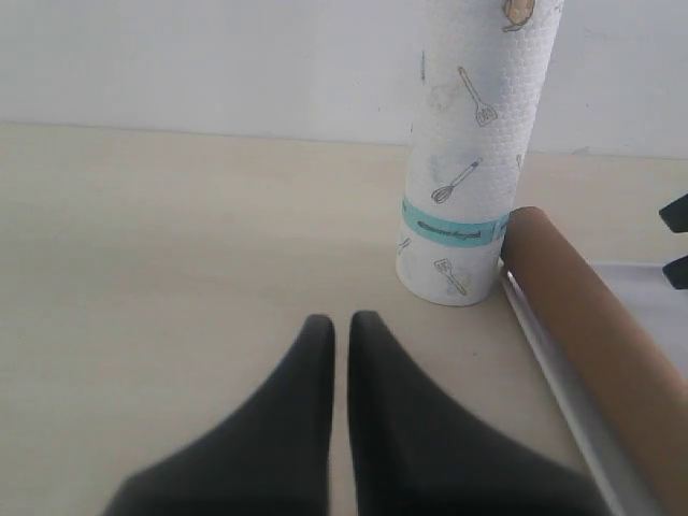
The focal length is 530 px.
jaw tip to the roll seen at x=486, y=48 distance - 25.1 centimeters
